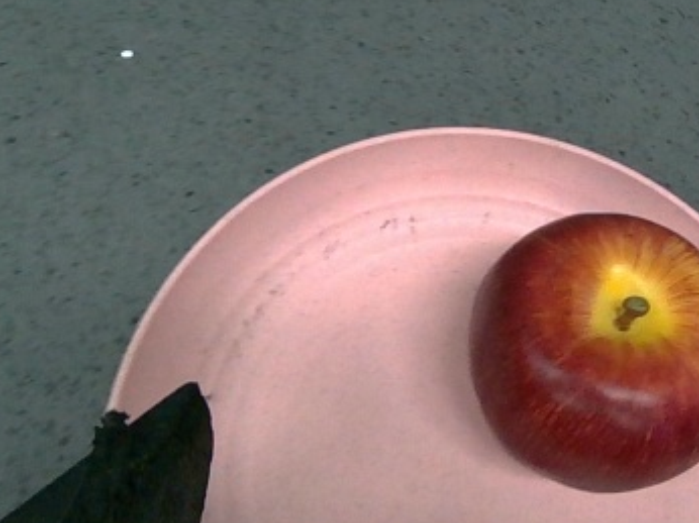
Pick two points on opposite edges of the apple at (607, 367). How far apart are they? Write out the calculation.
Physical size ≈ 7.5 cm
Opposite edges: (593, 215), (618, 488)
Size in pixels = √((618 - 593)² + (488 - 215)²) = 274 px
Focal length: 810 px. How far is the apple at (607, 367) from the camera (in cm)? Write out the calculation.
Depth = focal length · physical size / size in pixels = 810 · 7.5 / 274 = 22.2 cm
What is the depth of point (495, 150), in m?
0.287
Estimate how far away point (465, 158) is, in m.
0.286
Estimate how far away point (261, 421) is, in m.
0.253
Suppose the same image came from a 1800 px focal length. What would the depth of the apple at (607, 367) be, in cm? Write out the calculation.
Depth = focal length · physical size / size in pixels = 1800 · 7.5 / 274 = 49.3 cm
